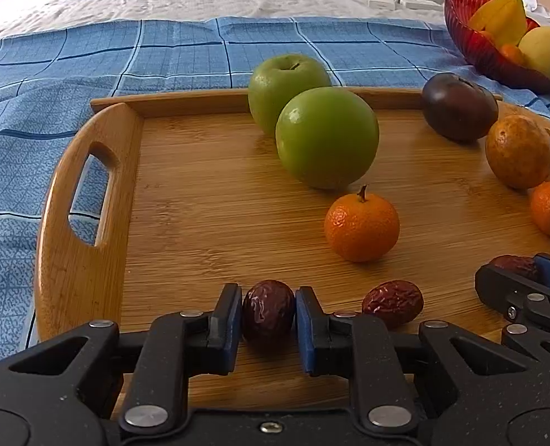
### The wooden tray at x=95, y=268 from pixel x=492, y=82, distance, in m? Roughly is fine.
Looks like 0.50 m.

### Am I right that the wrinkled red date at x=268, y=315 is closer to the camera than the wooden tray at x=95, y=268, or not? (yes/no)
yes

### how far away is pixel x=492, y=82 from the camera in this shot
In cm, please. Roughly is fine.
Somewhere near 46 cm.

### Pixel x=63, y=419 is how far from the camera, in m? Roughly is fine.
Close to 0.06 m.

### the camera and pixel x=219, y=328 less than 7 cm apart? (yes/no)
no

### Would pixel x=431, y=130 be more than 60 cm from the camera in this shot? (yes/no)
no

